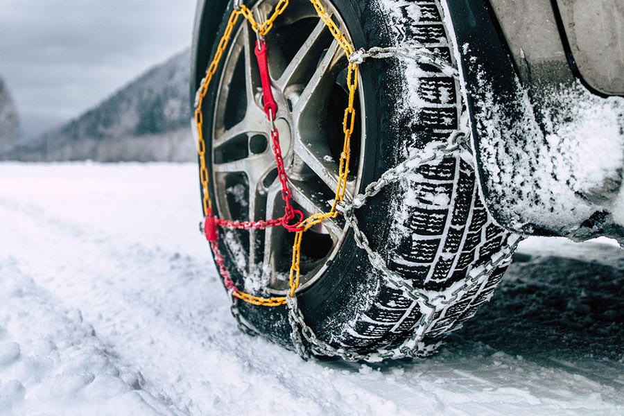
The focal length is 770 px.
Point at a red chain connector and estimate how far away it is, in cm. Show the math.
Position in the image: (265, 79)
Opposite edges: (258, 39), (274, 116)
Apparent size = sqrt((274 - 258)^2 + (116 - 39)^2) = 79 px
Actual size ≈ 11.9 cm
Distance from the camera = focal length * actual size / apparent size = 770 * 11.9 / 79 = 116.0 cm
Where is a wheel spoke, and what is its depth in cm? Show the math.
Position in the image: (271, 235)
Opposite edges: (267, 280), (274, 186)
Apparent size = sqrt((274 - 267)^2 + (280 - 186)^2) = 94 px
Actual size ≈ 14.7 cm
Distance from the camera = focal length * actual size / apparent size = 770 * 14.7 / 94 = 120.4 cm
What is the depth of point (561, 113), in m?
0.847
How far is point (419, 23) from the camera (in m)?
0.932
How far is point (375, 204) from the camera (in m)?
0.985
